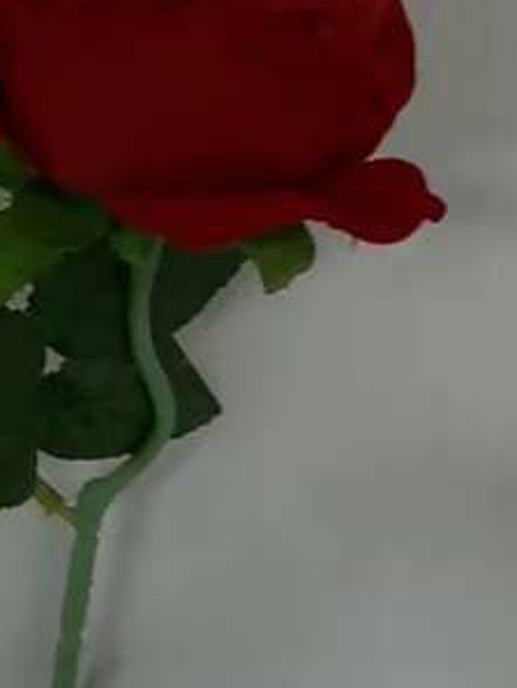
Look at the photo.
Find the distance between pixel (x=132, y=606) and the camera. (Unit: inches) A rough figure will do.
9 inches

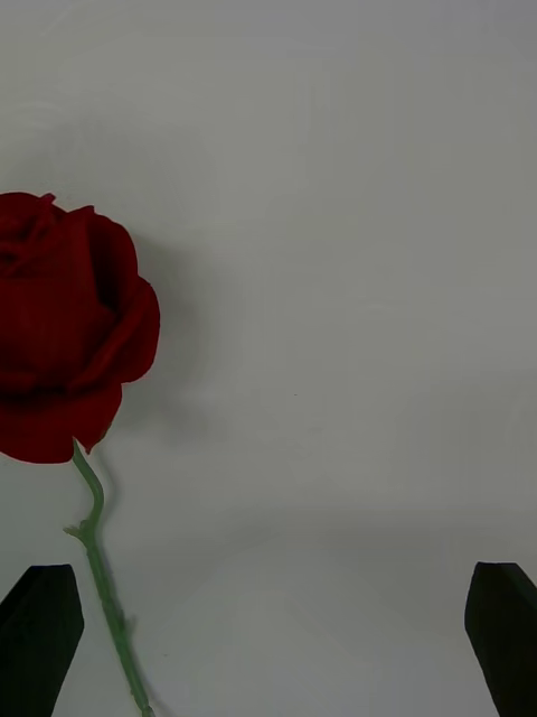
Find the distance between the bench seen at (x=336, y=225) and the camera. (Unit: inches) A rough figure will do.
7 inches

